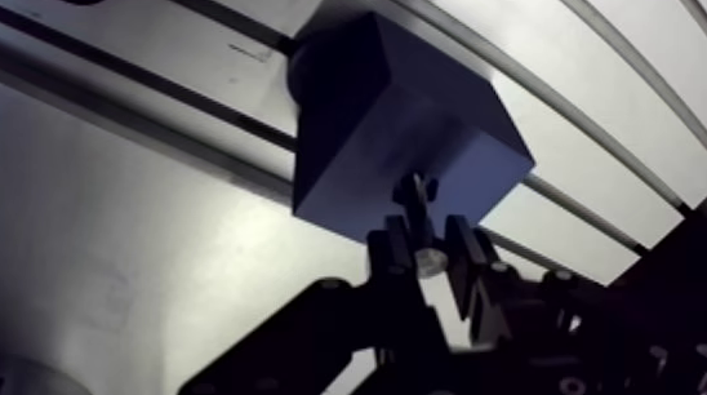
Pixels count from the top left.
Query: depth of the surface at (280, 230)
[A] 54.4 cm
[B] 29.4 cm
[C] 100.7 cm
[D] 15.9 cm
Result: B
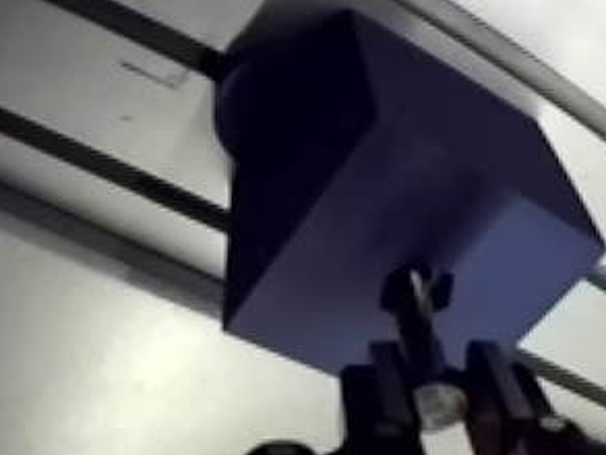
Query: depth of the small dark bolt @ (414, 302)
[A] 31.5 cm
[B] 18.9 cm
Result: B
